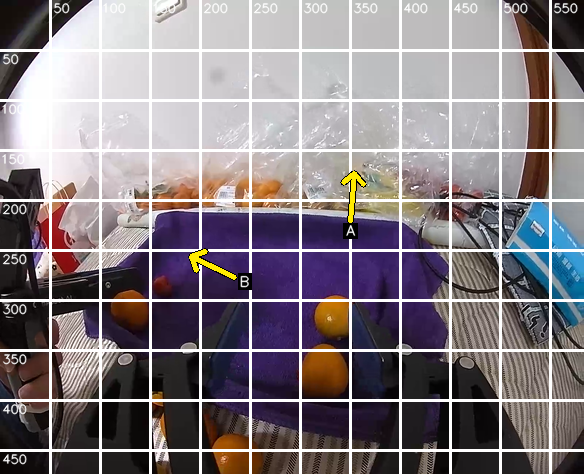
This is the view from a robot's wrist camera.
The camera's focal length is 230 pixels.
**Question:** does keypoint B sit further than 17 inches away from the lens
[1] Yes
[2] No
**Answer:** [2]

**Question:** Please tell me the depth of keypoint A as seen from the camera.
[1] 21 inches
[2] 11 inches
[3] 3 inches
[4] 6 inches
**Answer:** [2]

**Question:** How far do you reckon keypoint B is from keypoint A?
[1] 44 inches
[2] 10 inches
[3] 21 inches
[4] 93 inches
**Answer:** [2]

